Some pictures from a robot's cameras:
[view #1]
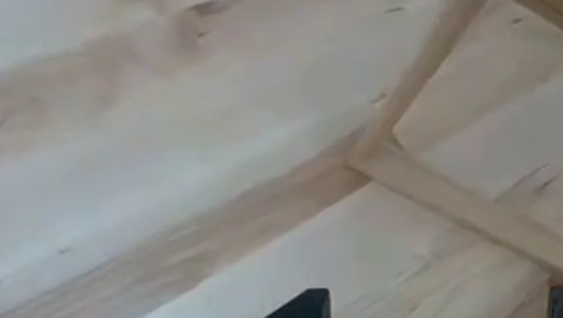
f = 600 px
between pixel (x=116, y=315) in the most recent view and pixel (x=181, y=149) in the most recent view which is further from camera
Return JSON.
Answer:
{"result": "pixel (x=181, y=149) in the most recent view"}
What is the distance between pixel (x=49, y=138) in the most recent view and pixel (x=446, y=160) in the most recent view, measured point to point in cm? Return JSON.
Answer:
{"result_cm": 20.6}
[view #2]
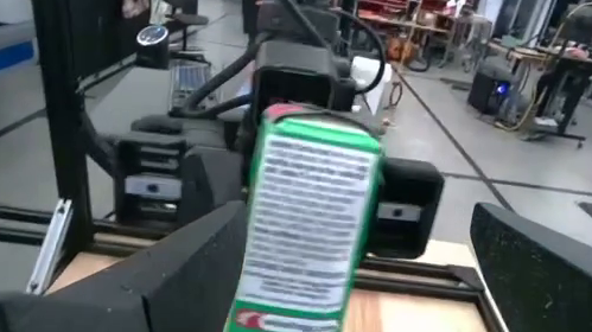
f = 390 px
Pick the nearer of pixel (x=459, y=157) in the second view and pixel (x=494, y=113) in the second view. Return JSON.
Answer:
{"result": "pixel (x=459, y=157) in the second view"}
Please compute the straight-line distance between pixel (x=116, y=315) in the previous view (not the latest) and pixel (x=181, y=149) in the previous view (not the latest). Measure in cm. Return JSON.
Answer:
{"result_cm": 8.6}
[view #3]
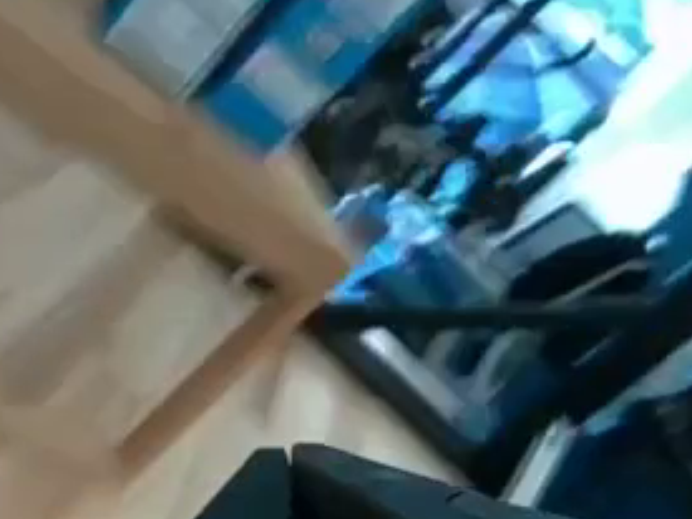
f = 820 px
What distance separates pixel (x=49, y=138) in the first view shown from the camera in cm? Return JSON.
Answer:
{"result_cm": 29.6}
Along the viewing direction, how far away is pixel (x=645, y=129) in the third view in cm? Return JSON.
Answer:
{"result_cm": 290.9}
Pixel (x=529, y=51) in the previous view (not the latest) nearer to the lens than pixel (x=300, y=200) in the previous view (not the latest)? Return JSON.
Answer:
{"result": false}
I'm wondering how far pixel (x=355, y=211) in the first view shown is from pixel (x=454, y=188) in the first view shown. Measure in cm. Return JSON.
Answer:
{"result_cm": 6.2}
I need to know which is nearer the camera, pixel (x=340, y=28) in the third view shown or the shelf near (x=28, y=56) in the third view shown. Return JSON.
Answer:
{"result": "shelf near (x=28, y=56) in the third view shown"}
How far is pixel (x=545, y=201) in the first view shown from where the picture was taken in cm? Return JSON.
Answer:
{"result_cm": 34.7}
